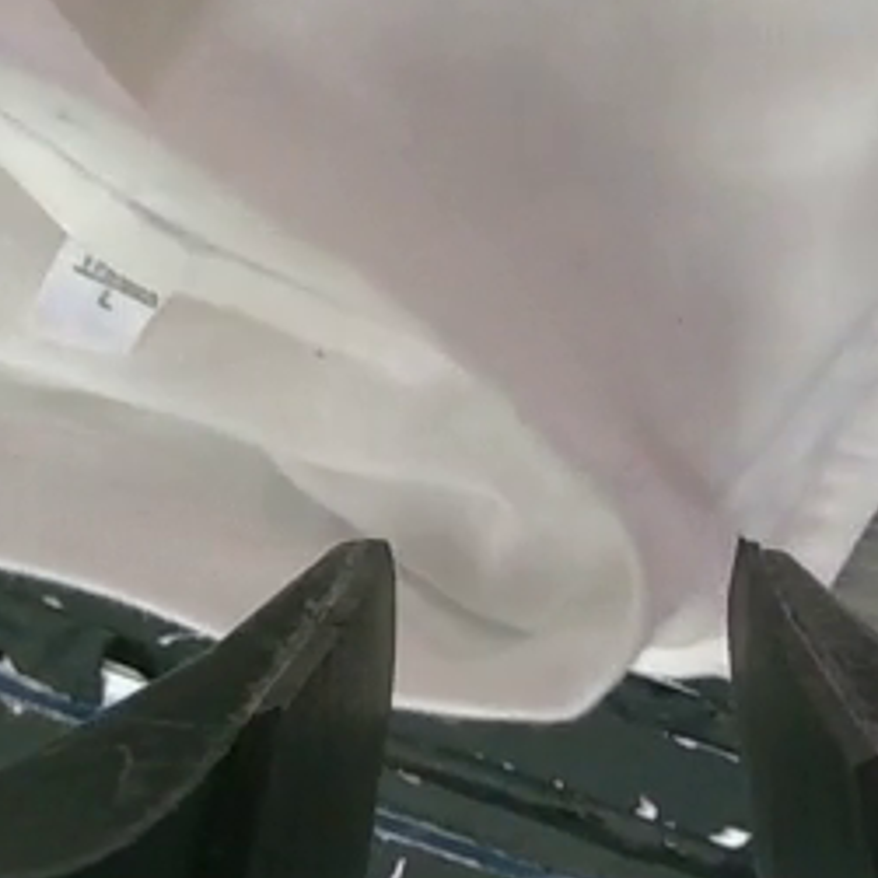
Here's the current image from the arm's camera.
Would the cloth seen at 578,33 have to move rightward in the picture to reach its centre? no
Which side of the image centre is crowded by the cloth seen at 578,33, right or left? right
